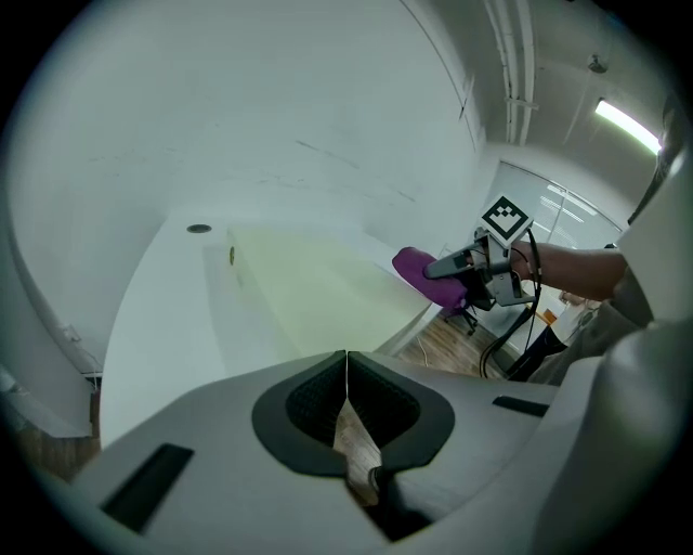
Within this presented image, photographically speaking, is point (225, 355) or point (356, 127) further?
point (356, 127)

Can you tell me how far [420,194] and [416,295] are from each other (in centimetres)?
120.7

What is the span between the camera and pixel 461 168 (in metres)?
1.415

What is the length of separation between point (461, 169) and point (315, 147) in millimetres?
1809

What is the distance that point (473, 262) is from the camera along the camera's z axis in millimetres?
220

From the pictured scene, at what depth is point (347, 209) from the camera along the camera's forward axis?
0.806 meters

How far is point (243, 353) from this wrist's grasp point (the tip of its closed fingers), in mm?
138

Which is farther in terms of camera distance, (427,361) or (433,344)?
(433,344)

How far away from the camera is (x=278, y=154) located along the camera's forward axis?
471 millimetres

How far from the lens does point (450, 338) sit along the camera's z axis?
1.740m

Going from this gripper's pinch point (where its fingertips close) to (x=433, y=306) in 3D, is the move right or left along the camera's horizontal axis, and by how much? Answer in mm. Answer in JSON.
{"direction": "right", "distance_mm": 229}

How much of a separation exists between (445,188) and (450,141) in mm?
458

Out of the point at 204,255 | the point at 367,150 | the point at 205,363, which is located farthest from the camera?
the point at 367,150

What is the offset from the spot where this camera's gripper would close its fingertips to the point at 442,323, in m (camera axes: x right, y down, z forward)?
(1.262, 0.595, 1.831)

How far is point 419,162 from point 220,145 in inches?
45.27

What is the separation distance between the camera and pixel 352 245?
64.1cm

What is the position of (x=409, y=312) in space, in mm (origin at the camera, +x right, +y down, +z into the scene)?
(91, 55, 222)

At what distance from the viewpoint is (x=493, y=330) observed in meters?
2.225

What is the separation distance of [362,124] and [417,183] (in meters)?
0.671

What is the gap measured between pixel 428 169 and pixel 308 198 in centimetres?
102.6

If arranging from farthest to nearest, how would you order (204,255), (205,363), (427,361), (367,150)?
1. (427,361)
2. (367,150)
3. (204,255)
4. (205,363)

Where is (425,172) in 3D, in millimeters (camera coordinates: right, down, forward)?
(597, -775, 1056)

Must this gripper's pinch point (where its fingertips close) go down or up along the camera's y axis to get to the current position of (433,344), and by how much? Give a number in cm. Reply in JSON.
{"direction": "down", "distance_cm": 69.9}

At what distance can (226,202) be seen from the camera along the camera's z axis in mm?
449

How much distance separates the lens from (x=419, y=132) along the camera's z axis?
0.799 metres

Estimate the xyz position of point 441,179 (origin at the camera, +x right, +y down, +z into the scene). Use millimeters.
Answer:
(870, -876, 1255)

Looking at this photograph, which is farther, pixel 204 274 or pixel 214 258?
pixel 214 258
